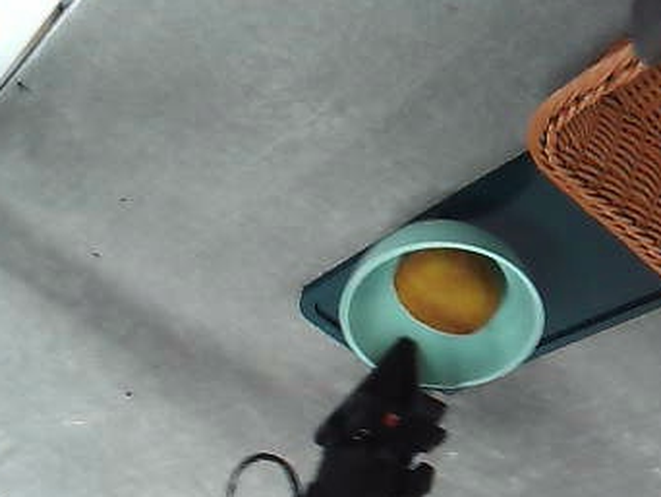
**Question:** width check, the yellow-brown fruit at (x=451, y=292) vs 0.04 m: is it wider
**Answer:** yep

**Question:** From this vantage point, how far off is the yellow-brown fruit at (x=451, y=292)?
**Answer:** 0.567 m

